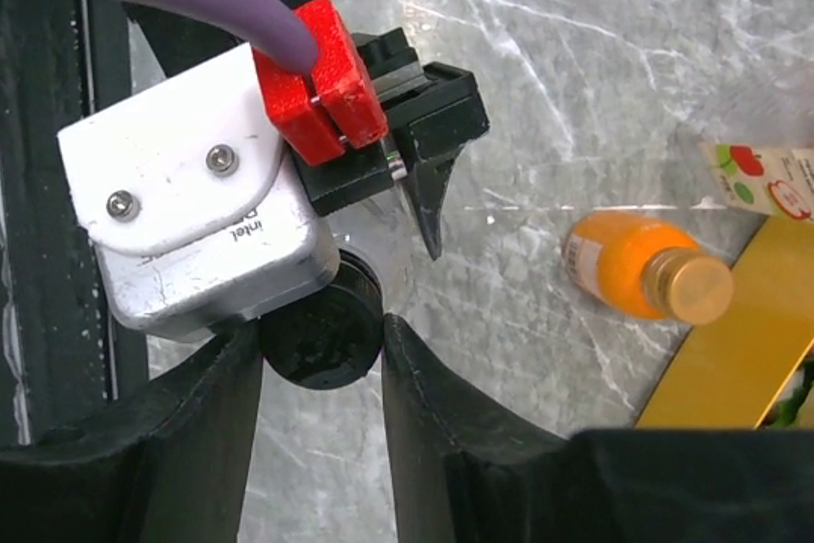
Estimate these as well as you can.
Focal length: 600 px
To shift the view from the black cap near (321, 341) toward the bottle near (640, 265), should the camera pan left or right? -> Right
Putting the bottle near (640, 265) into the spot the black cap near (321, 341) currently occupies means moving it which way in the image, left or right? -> Left
